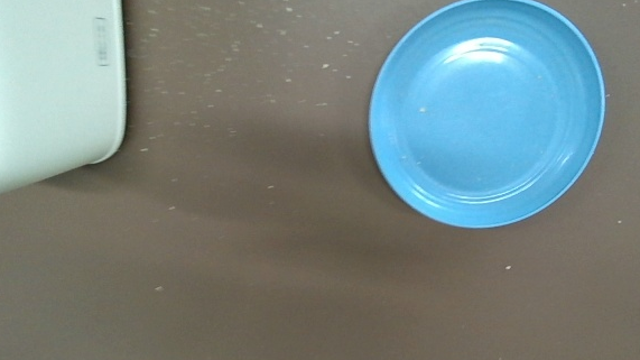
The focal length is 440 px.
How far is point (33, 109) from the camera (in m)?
0.294
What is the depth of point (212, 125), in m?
0.416
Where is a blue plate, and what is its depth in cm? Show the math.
Location: (488, 102)
Endpoints: (370, 111), (603, 111)
Span in pixels = 603 − 370 = 233 px
Real span ≈ 19.6 cm
Distance from the camera = focal length × real span ÷ span in pixels = 440 × 19.6 ÷ 233 = 37.0 cm
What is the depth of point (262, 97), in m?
0.404
